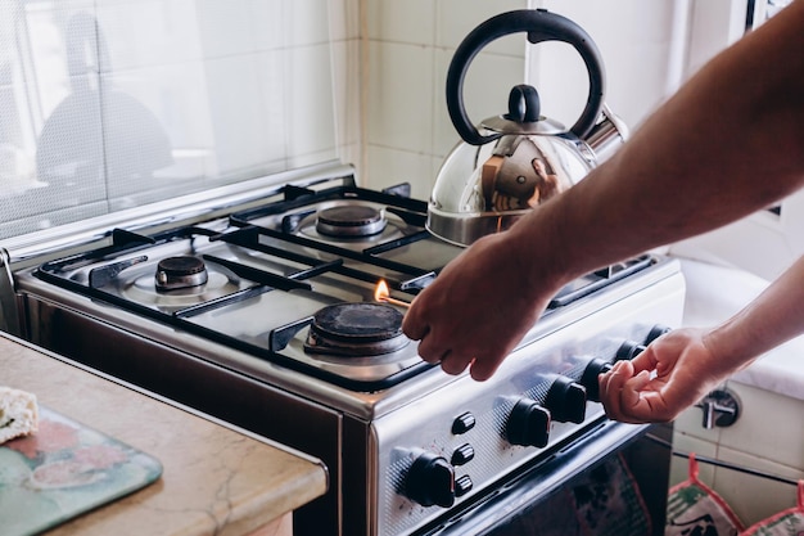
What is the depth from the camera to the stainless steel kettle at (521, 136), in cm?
142.2
